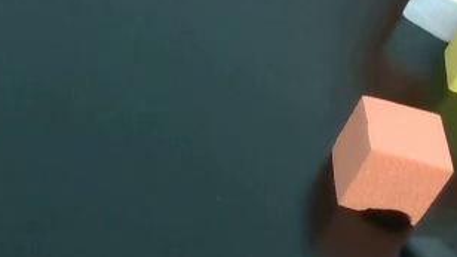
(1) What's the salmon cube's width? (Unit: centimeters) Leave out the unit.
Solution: 5.2
